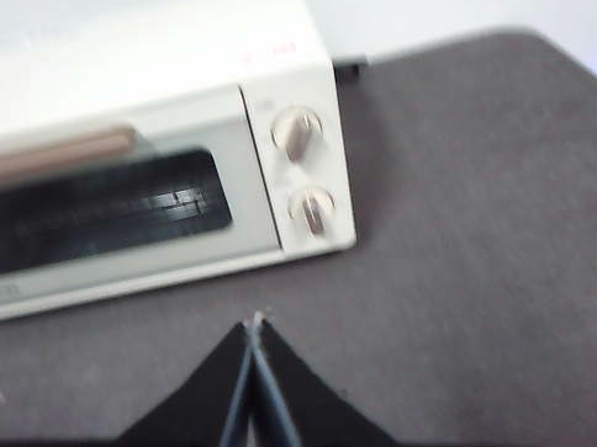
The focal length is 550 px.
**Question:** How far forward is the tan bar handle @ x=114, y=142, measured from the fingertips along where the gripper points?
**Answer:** 0.258m.

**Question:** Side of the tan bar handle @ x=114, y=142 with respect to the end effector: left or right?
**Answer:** Left.

